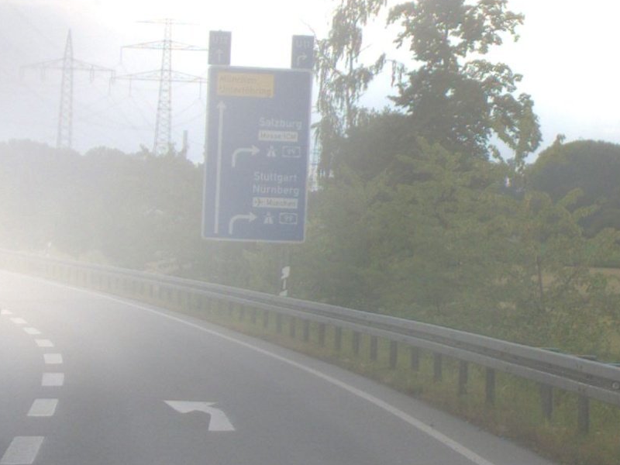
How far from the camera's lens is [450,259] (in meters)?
65.4

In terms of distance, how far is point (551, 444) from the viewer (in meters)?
22.6

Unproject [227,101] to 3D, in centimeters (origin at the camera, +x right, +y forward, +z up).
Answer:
(-219, 7052, 346)

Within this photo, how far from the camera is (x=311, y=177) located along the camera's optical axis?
233 ft

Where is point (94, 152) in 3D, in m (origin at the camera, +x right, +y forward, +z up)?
(-5.72, 70.27, 2.11)

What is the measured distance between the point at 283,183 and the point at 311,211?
108cm

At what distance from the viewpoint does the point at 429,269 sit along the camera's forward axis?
6695 centimetres

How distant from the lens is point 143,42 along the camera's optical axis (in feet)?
231

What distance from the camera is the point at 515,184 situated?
66082mm

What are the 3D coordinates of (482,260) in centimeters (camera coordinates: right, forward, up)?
(419, 6486, -68)

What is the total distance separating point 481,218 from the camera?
6567 centimetres

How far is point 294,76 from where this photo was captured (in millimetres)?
70785

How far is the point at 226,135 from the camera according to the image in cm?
7039

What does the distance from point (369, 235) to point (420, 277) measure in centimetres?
190
